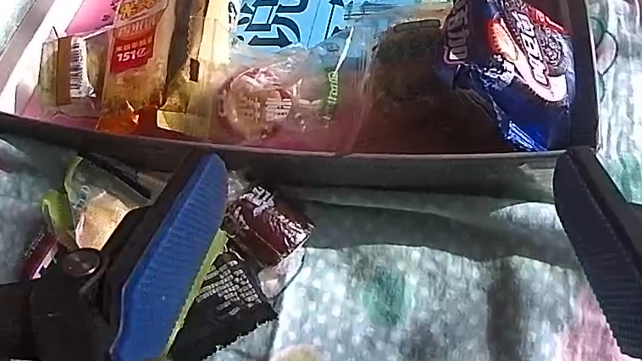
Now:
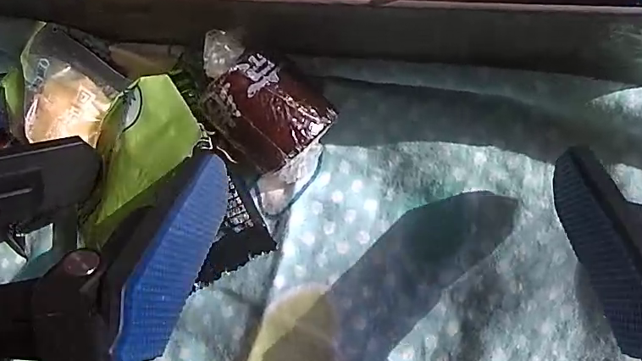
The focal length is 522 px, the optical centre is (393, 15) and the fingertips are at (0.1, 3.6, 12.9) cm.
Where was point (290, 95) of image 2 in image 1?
[282, 214]
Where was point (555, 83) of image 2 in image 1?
[465, 202]
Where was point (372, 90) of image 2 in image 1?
[338, 210]
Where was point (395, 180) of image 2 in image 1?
[357, 272]
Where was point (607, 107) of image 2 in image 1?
[501, 217]
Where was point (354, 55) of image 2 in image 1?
[326, 186]
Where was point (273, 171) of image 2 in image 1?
[271, 266]
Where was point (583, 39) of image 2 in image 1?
[479, 173]
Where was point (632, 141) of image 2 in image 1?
[522, 239]
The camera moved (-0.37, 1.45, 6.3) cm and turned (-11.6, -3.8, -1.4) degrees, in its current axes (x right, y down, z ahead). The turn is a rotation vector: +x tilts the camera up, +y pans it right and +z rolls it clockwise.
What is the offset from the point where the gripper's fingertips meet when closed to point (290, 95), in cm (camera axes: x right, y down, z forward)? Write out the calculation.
Match in image 1: (282, 214)
Lens distortion: too large to triangulate
Depth ~ 13.1 cm
Right of the camera = (x - centre x) * depth / focal length = (290 - 393) * 13.1 / 522 = -2.6 cm
Down from the camera = (y - centre y) * depth / focal length = (95 - 15) * 13.1 / 522 = 2.0 cm
From the fingertips = (right, down, depth) - fingertips = (-2.6, 2.0, 13.1) - (0.1, 3.6, 12.9) = (-2.7, -1.6, 0.2) cm
Is that point where the fingertips would close? maybe
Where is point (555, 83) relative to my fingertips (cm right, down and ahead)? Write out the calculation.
Match in image 1: (465, 202)
Lens distortion: small
With the camera's turn undone = (465, 202) rotated by (11.6, 3.8, 1.4) degrees = (493, 93)
Shift in x = 493 - 555 = -62 px
Pixels from centre = 493 - 393 = 100 px
Depth = (focal length * move right - pixels from centre * move ahead) / shift = (522 * (-0.37) - 100 * 6.3) / (-62) = (-193.14 - 630) / (-62) = -823.14 / (-62) = 13.3 cm
Right of the camera ~ 4.3 cm
Down from the camera ~ 1.8 cm
From the fingertips = (right, down, depth) - fingertips = (4.3, 1.8, 13.3) - (0.1, 3.6, 12.9) = (4.2, -1.8, 0.4) cm
Is that point where the fingertips would close? maybe
